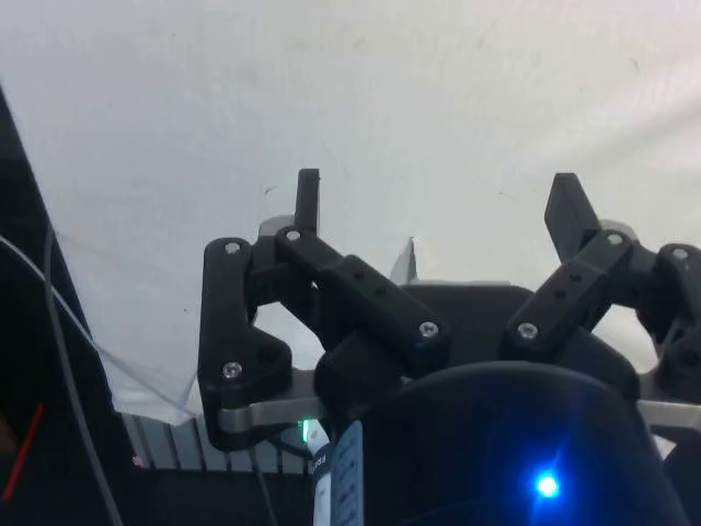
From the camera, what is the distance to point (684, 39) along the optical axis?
53.9 centimetres

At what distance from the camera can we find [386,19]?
21.06 inches

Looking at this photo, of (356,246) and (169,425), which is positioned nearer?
(356,246)

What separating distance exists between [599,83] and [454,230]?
0.651 ft

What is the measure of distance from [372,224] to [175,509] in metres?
0.759

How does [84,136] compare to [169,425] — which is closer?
[84,136]

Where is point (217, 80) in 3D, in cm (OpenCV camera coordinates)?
(-11.7, -16.8, 57.8)

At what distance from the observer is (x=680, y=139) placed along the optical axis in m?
0.606

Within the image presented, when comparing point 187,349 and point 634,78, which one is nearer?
point 634,78

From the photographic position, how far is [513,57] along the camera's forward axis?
0.555 meters

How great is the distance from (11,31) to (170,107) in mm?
137

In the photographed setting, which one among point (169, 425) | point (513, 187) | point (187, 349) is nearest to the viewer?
point (513, 187)

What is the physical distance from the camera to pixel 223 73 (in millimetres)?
573

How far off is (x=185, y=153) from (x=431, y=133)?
232 mm

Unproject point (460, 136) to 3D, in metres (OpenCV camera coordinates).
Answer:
(0.099, -0.127, 0.611)

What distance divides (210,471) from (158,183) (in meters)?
0.604

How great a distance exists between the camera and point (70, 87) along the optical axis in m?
0.589

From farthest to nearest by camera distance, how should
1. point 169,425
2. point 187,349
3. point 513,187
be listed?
point 169,425
point 187,349
point 513,187

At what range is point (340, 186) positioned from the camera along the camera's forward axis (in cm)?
65.6

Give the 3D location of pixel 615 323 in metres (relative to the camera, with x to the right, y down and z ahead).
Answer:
(0.310, 0.058, 0.793)

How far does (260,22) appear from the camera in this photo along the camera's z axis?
539mm

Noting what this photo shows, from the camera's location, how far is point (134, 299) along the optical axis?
789 millimetres

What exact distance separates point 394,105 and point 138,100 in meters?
0.227
